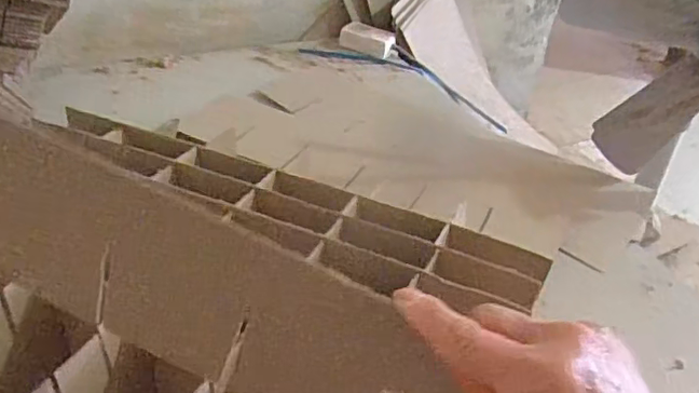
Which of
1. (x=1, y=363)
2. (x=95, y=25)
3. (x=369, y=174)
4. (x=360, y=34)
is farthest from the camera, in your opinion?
(x=360, y=34)

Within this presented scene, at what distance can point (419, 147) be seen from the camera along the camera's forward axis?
2.531 feet

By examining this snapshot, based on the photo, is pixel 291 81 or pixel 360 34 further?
pixel 360 34

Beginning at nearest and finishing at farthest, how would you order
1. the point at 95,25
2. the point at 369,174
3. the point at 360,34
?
the point at 369,174 → the point at 95,25 → the point at 360,34

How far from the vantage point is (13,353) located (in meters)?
0.42

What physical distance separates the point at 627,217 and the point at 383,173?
0.949ft

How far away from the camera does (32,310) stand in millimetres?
430

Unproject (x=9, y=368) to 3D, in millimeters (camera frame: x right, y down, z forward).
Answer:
(-234, 119, 421)

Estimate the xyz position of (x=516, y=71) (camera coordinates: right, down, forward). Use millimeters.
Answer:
(362, -270, 1327)

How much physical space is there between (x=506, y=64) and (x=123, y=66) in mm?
797

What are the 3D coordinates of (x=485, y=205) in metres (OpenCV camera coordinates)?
(0.148, 0.010, 0.665)

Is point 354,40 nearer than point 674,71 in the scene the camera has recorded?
No

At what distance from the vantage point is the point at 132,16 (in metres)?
0.89

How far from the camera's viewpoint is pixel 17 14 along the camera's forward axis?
736 mm

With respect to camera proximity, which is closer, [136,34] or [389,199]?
[389,199]

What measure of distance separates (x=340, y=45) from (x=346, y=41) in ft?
0.06

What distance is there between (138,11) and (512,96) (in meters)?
0.82

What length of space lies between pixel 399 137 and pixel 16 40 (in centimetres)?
48.6

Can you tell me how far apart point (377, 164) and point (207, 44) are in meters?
0.40

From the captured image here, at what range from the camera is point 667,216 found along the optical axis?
52.75 inches

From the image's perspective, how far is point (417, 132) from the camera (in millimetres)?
804

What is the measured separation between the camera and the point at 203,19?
3.083 feet

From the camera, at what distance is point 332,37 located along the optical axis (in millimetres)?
1040
